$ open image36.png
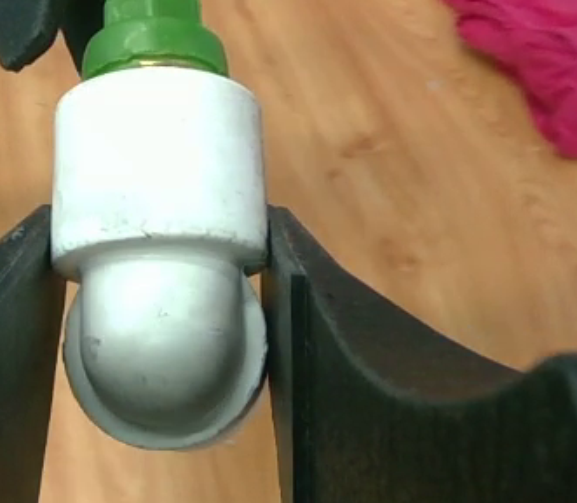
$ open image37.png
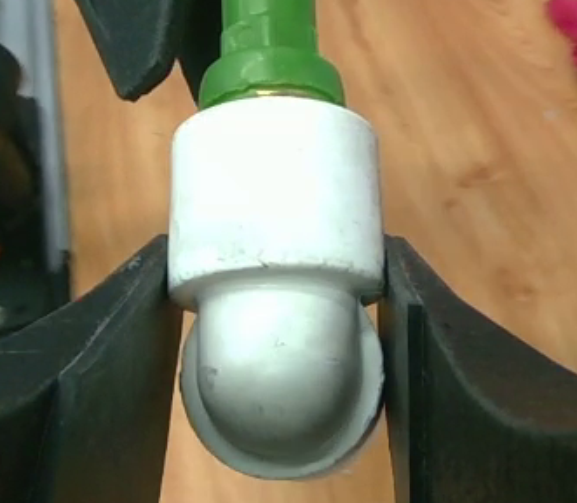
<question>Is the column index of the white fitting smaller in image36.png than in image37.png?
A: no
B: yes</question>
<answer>B</answer>
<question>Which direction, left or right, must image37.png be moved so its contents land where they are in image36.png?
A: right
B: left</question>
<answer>B</answer>
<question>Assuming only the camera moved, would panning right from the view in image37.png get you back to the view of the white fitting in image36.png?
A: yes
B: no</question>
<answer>A</answer>
